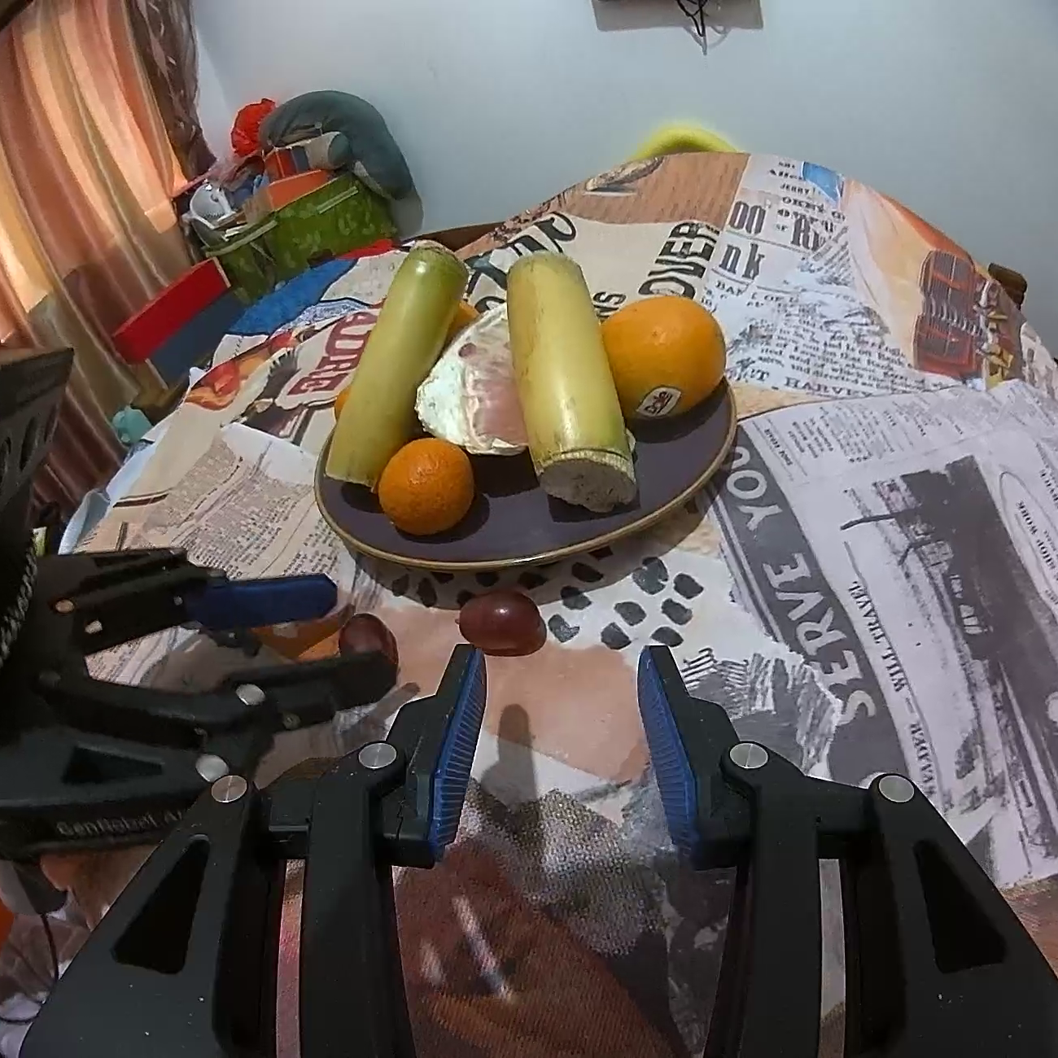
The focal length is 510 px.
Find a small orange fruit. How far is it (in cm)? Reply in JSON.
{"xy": [425, 487], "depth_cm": 17.3}
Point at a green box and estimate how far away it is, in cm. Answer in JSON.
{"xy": [338, 218], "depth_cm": 122.3}
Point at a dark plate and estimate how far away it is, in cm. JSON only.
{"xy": [515, 523], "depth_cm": 19.0}
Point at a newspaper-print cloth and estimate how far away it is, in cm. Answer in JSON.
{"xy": [904, 578], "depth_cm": 14.7}
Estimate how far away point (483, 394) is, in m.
0.195
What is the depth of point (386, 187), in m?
1.260
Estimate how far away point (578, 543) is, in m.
0.158
